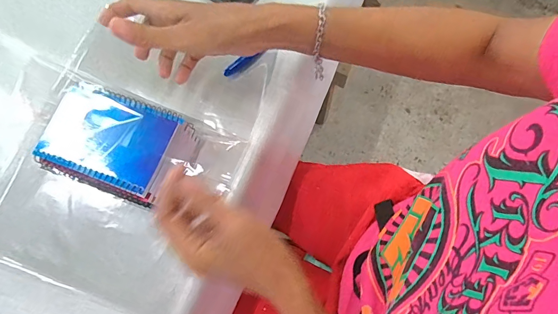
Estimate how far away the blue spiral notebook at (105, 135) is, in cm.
37.4
